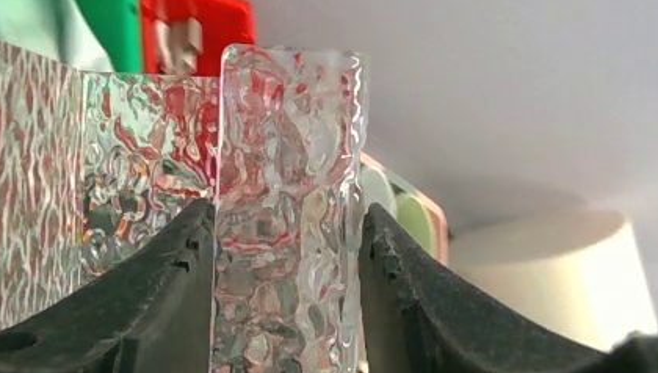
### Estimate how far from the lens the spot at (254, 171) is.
134 millimeters.

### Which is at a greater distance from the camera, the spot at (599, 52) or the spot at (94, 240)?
The spot at (599, 52).

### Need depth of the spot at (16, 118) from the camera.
171 millimeters.

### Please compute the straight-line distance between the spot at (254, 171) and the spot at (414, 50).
506 millimeters.

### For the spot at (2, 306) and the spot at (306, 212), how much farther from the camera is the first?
33 millimeters.

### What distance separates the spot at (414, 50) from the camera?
616 millimeters.

